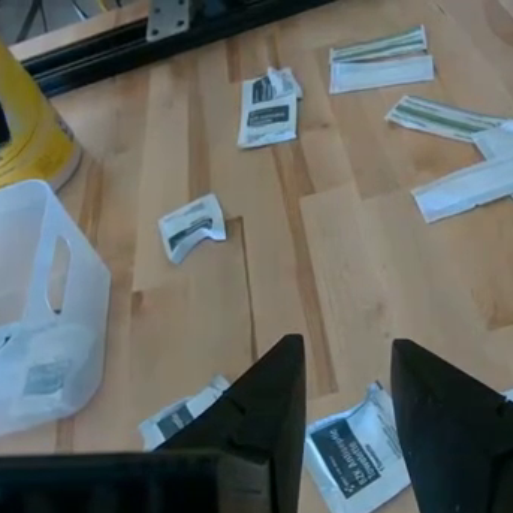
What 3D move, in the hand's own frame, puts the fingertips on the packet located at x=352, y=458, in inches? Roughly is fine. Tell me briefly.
That's 0 in to the right, 5 in down and 4 in forward.
